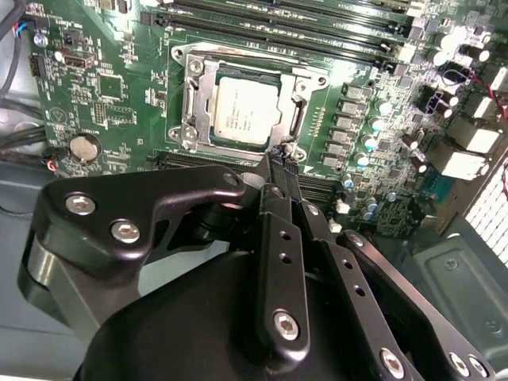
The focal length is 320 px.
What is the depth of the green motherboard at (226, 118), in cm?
22.0
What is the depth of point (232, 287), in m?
0.077
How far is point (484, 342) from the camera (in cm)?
16.1
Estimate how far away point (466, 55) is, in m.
0.194
